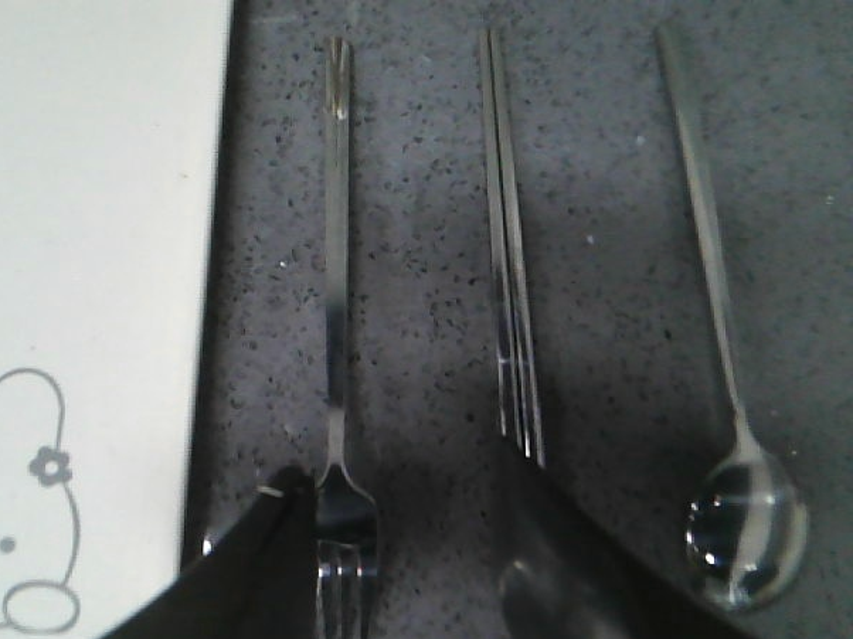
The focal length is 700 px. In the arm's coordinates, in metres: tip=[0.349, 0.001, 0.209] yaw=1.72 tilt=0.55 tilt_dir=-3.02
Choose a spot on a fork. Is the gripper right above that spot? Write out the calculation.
Fork: pixel (347, 510)
Where the gripper would land: (406, 490)
Offset right in the picture ≈ -0.017 m
Offset up in the picture ≈ -0.006 m
Picture right, in the arm's axes = (cos(yaw), sin(yaw)) = (cos(1.72), sin(1.72)) = (-0.149, 0.989)
Picture up, in the arm's axes = (-sin(yaw), cos(yaw)) = (-0.989, -0.149)
Move = offset right * picture right + offset up * picture up = -0.017 * (-0.149, 0.989) + (-0.006) * (-0.989, -0.149) = (0.008, -0.016) m
Target = tip + move = (0.349, 0.001) + (0.008, -0.016) = (0.357, -0.015) m
Length of the move = sqrt(0.008^2 + (-0.016)^2) = 0.018 m
Lined up (within 0.02 m)? 0.018 < 0.02, so yes
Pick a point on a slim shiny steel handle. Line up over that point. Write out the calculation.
Slim shiny steel handle: pixel (337, 48)
Where the gripper would land: (406, 490)
Offset right in the picture ≈ -0.019 m
Offset up in the picture ≈ 0.139 m
Picture right, in the arm's axes = (cos(yaw), sin(yaw)) = (cos(1.72), sin(1.72)) = (-0.149, 0.989)
Picture up, in the arm's axes = (-sin(yaw), cos(yaw)) = (-0.989, -0.149)
Move = offset right * picture right + offset up * picture up = -0.019 * (-0.149, 0.989) + 0.139 * (-0.989, -0.149) = (-0.135, -0.040) m
Target = tip + move = (0.349, 0.001) + (-0.135, -0.040) = (0.214, -0.039) m
Length of the move = sqrt((-0.135)^2 + (-0.040)^2) = 0.141 m
Lined up before moving (within 0.02 m)? 0.141 >= 0.02, so no
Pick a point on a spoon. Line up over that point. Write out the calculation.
Spoon: pixel (747, 524)
Where the gripper would land: (406, 490)
Offset right in the picture ≈ 0.101 m
Offset up in the picture ≈ -0.012 m
Picture right, in the arm's axes = (cos(yaw), sin(yaw)) = (cos(1.72), sin(1.72)) = (-0.149, 0.989)
Picture up, in the arm's axes = (-sin(yaw), cos(yaw)) = (-0.989, -0.149)
Move = offset right * picture right + offset up * picture up = 0.101 * (-0.149, 0.989) + (-0.012) * (-0.989, -0.149) = (-0.003, 0.102) m
Target = tip + move = (0.349, 0.001) + (-0.003, 0.102) = (0.346, 0.103) m
Length of the move = sqrt((-0.003)^2 + 0.102^2) = 0.102 m
Lined up before moving (within 0.02 m)? 0.102 >= 0.02, so no
